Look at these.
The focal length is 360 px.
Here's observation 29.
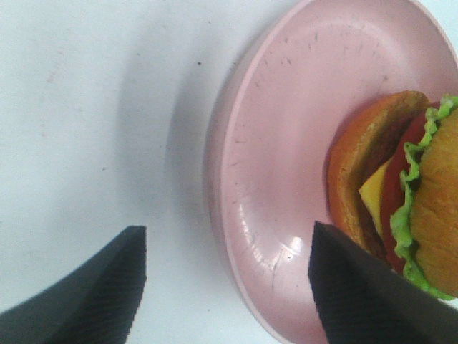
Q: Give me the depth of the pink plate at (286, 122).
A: ~20.4 cm
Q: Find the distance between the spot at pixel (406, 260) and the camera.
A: ~18.2 cm
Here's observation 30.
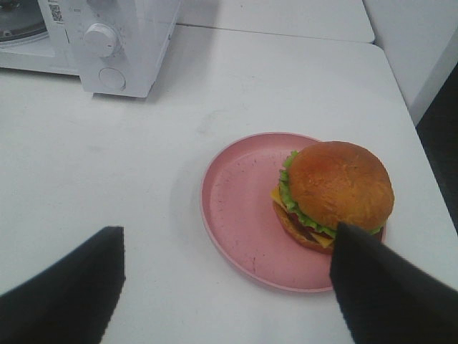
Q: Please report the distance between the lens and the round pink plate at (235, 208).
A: ~41.4 cm
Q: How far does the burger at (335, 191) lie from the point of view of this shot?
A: ~32.8 cm
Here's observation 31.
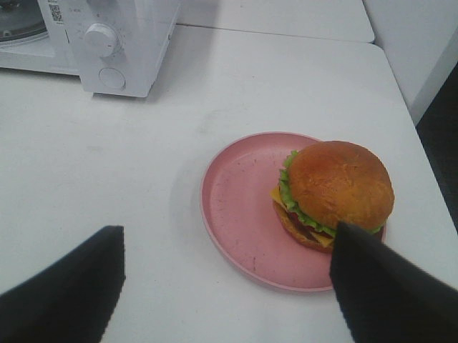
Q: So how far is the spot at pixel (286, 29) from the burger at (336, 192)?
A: ~47.5 cm
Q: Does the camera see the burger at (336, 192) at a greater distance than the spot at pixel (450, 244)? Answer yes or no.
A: No
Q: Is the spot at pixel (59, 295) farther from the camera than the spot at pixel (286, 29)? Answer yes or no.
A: No
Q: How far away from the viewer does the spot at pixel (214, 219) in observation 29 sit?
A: ~17.9 cm
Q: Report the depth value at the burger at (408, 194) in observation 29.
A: ~17.1 cm
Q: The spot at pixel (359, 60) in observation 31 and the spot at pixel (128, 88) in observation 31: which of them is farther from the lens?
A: The spot at pixel (359, 60) in observation 31
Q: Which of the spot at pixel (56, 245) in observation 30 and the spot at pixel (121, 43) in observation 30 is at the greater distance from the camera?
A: The spot at pixel (121, 43) in observation 30
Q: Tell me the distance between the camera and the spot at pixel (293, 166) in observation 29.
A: ~21.0 cm
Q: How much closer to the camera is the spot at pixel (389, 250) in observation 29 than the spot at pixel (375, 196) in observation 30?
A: 14.1 cm
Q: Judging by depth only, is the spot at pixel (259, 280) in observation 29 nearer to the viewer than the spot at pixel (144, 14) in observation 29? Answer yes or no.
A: No
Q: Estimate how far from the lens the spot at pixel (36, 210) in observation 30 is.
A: ~40.4 cm
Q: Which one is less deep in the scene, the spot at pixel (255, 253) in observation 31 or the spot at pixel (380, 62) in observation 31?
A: The spot at pixel (255, 253) in observation 31
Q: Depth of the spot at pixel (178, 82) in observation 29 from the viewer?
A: ~17.6 cm
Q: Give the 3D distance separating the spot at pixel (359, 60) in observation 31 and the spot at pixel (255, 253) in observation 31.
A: ~44.3 cm
